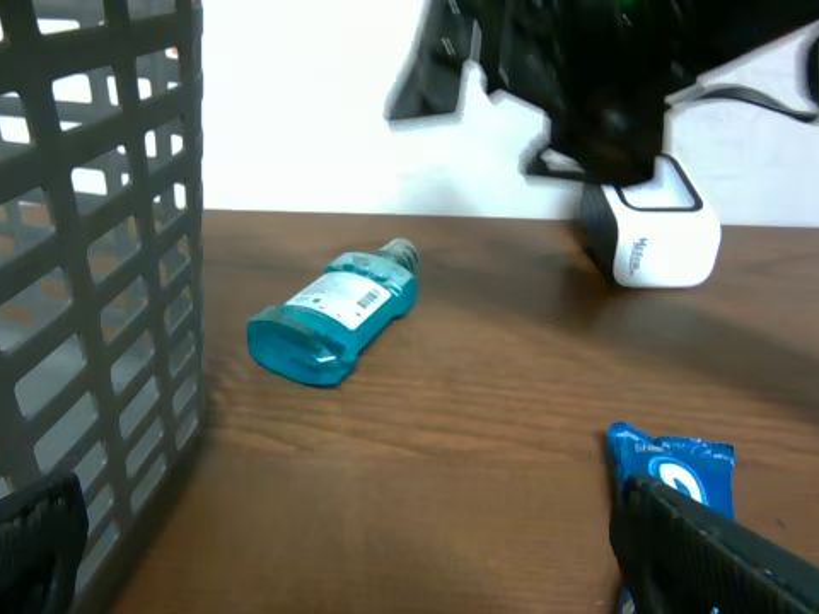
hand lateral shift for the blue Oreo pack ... right 17.9 cm
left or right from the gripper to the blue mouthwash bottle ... left
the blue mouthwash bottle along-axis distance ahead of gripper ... 24.3 cm
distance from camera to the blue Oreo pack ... 28.3 cm
